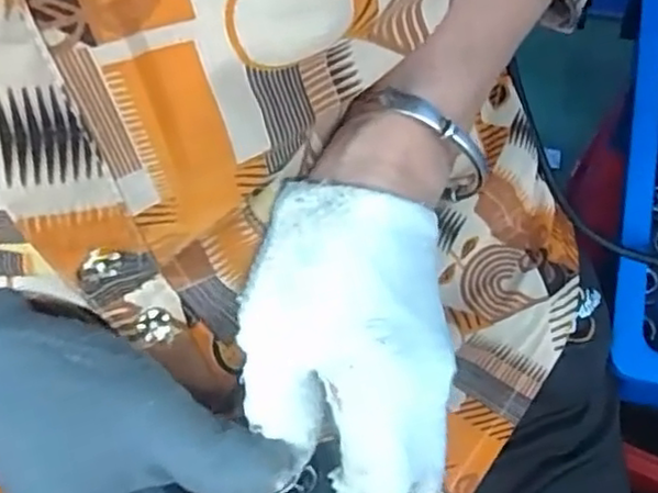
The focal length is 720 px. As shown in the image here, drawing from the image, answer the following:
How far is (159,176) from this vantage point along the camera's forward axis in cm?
20.2

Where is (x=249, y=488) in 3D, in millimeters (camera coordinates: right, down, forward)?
(-24, 79, 245)

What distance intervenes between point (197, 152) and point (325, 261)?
0.201ft

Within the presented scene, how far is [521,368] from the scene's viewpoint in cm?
35.5

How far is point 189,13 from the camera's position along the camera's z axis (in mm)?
181

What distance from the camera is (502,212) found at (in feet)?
1.193

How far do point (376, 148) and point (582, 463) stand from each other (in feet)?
0.722

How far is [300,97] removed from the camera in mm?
211

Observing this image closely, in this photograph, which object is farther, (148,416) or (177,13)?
(148,416)

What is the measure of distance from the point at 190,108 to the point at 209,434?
0.370ft

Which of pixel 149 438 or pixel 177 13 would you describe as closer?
pixel 177 13

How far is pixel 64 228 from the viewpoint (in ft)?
0.652

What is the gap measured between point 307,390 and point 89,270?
80mm

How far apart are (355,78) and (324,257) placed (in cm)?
6.1

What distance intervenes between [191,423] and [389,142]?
0.385ft

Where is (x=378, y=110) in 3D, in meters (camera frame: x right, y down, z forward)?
(0.019, -0.050, 0.263)

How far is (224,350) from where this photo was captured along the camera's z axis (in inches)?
11.36

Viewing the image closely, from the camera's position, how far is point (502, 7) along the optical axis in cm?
27.3

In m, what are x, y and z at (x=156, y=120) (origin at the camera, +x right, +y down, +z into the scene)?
(-0.041, -0.032, 0.191)

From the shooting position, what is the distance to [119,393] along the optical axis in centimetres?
24.7
